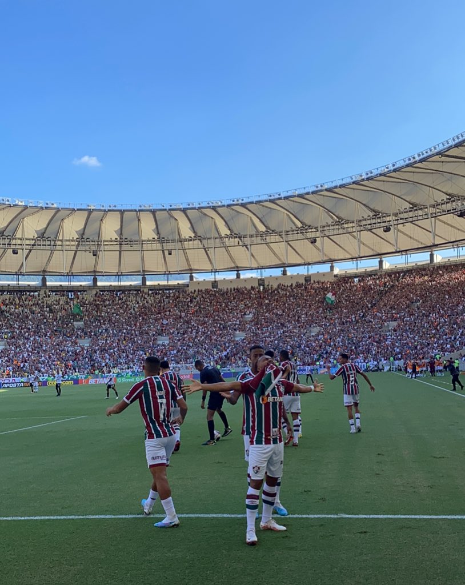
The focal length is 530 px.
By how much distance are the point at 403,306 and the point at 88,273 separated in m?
38.5

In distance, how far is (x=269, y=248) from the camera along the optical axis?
65312 millimetres

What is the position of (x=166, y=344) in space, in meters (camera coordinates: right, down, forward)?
(-7.03, 5.51, 56.81)

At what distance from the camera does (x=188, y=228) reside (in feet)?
199

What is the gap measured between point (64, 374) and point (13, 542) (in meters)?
45.8

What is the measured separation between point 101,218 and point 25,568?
55.0m

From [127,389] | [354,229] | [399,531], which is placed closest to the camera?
[399,531]

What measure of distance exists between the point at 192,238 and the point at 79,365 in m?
18.8

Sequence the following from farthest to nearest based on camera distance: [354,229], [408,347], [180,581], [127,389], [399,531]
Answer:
[354,229]
[408,347]
[127,389]
[399,531]
[180,581]

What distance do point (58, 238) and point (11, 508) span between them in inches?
2161

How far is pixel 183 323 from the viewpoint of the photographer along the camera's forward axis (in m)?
61.2

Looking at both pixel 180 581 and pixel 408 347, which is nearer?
pixel 180 581

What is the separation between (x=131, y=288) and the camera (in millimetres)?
69562

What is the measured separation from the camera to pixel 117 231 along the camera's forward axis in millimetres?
60656

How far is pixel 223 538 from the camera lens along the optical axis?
5691 mm

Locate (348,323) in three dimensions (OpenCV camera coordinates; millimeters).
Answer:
(12113, 3260, 55812)

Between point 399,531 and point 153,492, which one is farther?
point 153,492

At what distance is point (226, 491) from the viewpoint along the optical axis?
25.6 feet

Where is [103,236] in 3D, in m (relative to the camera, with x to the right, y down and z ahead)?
(-14.64, -6.33, 60.59)

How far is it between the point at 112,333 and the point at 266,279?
21.4 metres

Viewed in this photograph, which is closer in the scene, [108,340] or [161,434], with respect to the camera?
[161,434]

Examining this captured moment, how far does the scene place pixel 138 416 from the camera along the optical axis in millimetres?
19672

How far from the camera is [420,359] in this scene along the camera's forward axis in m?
44.2
